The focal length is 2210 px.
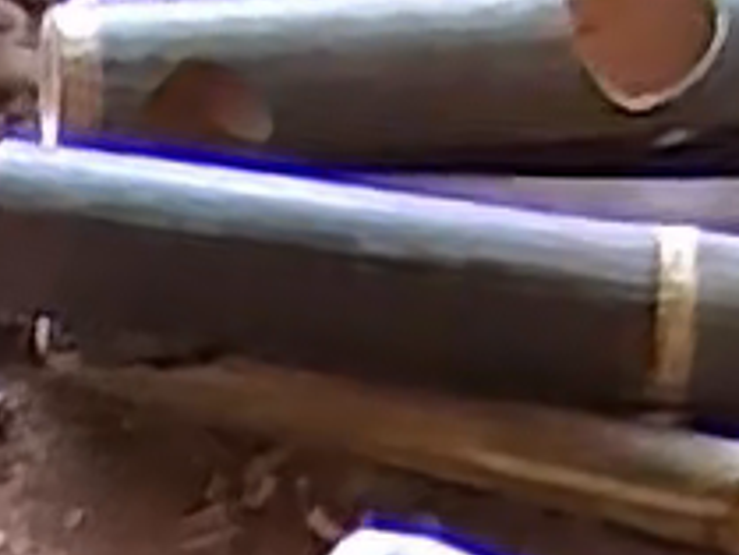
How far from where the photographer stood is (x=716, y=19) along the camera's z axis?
3.307ft

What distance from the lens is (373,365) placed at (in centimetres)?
89.7

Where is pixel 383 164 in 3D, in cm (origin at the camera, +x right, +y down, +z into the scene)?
(0.6, -4.8, 93.9)

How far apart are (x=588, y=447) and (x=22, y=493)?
0.23 m

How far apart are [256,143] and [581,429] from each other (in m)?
0.18

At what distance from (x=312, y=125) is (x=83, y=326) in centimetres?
12.8

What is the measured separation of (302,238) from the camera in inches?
34.80

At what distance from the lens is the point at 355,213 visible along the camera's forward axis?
0.88 meters

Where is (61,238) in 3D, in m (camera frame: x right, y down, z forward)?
(-0.123, -0.015, 0.880)

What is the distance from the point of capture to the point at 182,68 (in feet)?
3.00

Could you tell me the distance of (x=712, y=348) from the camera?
865 millimetres

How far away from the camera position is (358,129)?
3.048 feet

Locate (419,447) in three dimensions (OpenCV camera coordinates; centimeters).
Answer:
(1.9, 6.7, 88.9)

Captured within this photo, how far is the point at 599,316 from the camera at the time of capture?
0.88 meters

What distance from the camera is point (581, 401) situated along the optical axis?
88.9 cm

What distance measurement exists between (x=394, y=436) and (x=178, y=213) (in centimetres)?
12.3
